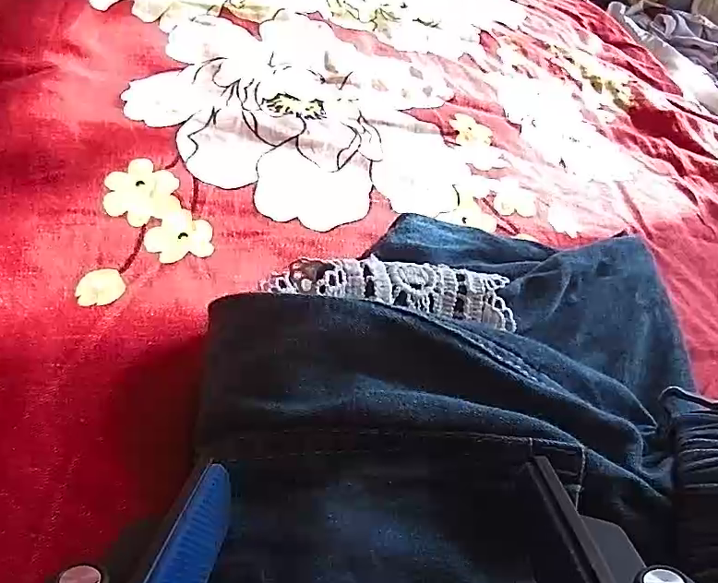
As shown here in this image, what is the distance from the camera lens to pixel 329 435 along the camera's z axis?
0.128 meters

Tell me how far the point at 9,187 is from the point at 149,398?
0.102 m

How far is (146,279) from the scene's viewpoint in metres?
0.175

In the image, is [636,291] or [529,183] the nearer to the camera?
[636,291]

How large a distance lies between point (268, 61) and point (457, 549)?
24.3 centimetres

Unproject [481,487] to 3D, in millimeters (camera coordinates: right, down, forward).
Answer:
(29, 46, 126)

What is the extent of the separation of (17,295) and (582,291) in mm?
191

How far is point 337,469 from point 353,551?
2.0 cm

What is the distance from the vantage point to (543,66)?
0.413 meters

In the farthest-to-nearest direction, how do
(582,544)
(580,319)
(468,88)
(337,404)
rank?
(468,88), (580,319), (337,404), (582,544)

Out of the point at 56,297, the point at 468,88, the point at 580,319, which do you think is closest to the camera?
the point at 56,297

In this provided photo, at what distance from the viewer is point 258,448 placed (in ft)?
0.427

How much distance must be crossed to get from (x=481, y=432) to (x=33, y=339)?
0.416ft

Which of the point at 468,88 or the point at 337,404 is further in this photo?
the point at 468,88

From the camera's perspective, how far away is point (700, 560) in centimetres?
11.4

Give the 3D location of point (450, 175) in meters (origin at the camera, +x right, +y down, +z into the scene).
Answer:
(0.043, -0.055, 0.261)

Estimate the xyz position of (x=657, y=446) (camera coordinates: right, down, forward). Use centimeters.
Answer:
(8.5, 4.3, 14.1)

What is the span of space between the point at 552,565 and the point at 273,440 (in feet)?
0.231

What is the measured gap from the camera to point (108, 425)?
0.459ft

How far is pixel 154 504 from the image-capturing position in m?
0.131

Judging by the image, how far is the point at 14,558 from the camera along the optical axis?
10.9 cm

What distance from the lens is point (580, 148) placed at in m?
0.348

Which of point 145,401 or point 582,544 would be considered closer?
point 582,544
